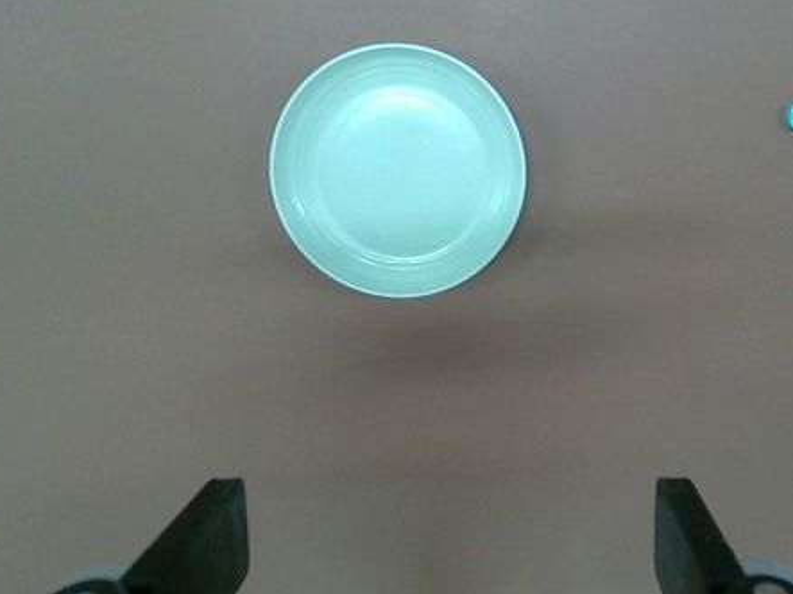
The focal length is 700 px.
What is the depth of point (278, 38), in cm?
53.8
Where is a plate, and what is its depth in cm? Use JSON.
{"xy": [396, 169], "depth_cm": 55.8}
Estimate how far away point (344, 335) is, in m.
0.589
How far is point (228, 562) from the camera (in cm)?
14.1
